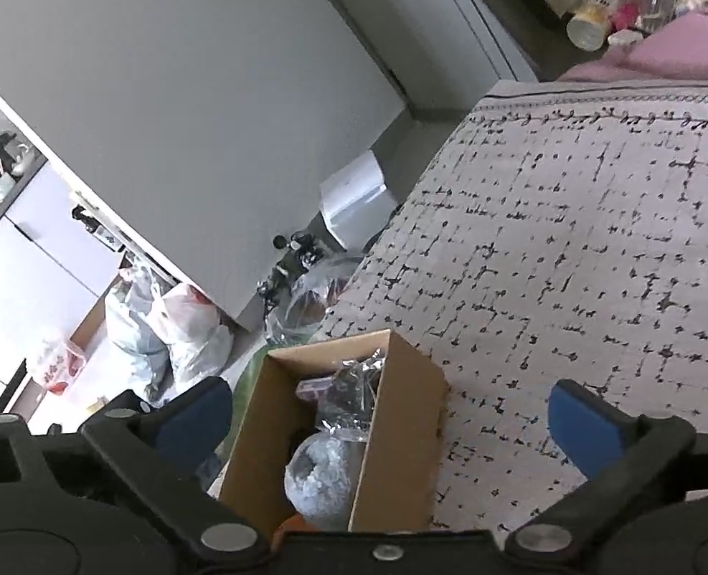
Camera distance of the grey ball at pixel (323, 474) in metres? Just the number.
0.401
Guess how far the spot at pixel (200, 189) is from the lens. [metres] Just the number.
1.432
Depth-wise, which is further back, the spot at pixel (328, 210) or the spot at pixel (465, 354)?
spot at pixel (328, 210)
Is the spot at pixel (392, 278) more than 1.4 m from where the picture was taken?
Nope
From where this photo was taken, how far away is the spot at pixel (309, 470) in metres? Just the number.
0.431
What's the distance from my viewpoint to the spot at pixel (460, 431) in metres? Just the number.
0.439
